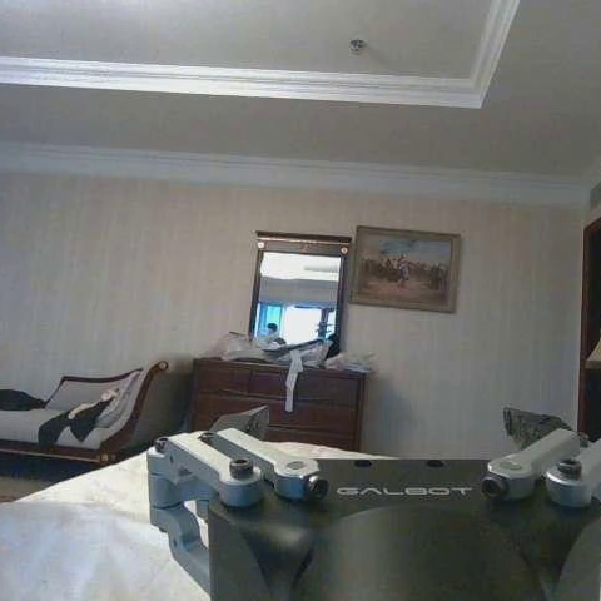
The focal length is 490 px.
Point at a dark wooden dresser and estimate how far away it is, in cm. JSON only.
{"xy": [228, 387], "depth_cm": 330.4}
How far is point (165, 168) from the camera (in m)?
4.05
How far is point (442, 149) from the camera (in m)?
3.56
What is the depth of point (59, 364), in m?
3.89
